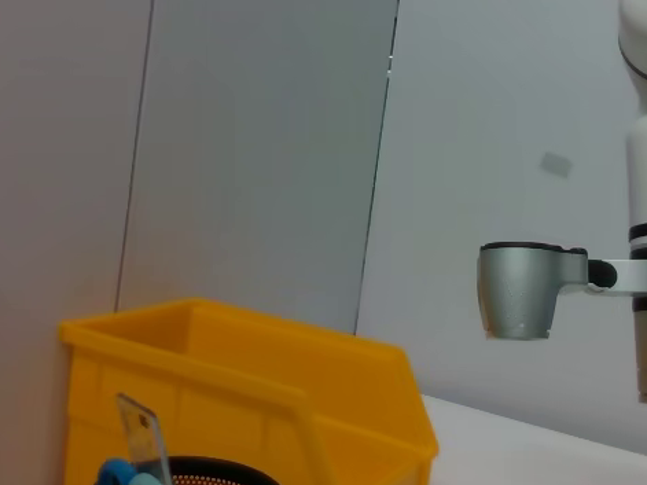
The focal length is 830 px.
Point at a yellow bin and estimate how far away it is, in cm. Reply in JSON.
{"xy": [257, 392], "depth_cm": 47.5}
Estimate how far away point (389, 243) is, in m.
0.95
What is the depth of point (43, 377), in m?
0.53
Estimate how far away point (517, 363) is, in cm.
89.2
